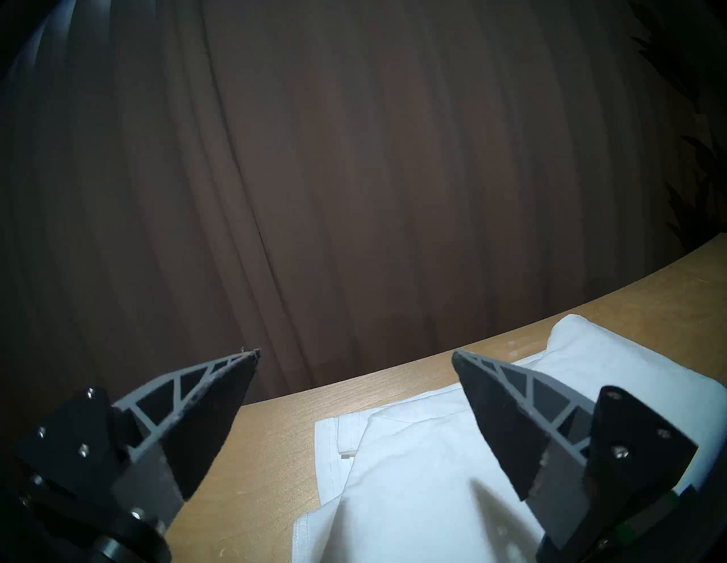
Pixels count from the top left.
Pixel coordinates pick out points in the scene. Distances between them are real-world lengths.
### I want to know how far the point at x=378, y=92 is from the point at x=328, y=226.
The distance is about 39.0 cm.

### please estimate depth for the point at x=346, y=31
About 65.5 cm.

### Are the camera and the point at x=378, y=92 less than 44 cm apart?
no

